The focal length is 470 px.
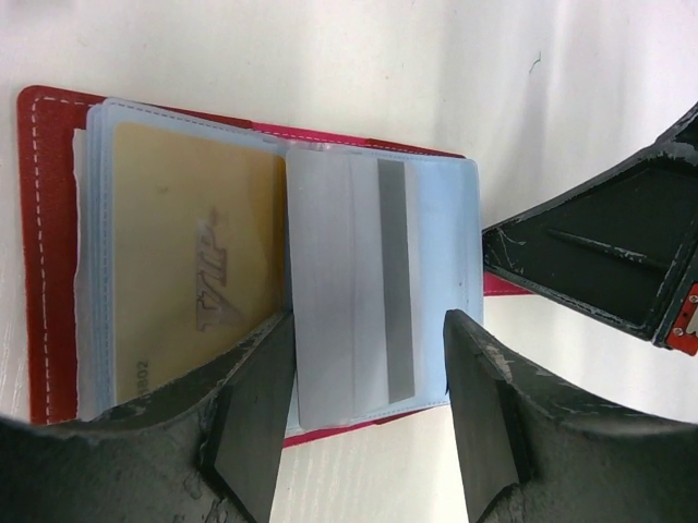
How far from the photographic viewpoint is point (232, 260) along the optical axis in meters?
0.133

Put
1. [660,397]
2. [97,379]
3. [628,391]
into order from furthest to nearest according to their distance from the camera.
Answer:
[660,397] → [628,391] → [97,379]

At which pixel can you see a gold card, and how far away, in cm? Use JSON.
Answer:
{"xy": [188, 272], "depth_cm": 12.4}

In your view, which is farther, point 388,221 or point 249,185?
point 388,221

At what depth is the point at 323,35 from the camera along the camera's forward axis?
162 millimetres

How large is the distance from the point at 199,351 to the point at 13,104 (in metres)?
0.073

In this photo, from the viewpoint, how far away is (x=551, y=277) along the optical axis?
0.171 meters

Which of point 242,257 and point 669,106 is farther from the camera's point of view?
point 669,106

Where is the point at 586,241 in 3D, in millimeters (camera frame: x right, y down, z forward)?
(84, -7, 162)

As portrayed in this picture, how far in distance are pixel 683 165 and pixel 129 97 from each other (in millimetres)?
167

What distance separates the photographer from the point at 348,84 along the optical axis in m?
0.168

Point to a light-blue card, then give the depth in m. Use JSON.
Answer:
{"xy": [351, 283], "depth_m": 0.152}

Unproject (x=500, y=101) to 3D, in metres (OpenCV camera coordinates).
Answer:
(0.072, -0.076, 0.220)

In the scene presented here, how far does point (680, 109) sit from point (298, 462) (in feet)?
1.278

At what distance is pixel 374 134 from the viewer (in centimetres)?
17.5

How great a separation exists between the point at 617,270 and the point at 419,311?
6.9 centimetres

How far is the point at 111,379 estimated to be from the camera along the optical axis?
11.3 cm

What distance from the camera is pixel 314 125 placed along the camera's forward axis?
0.160 meters

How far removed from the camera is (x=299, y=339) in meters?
0.142
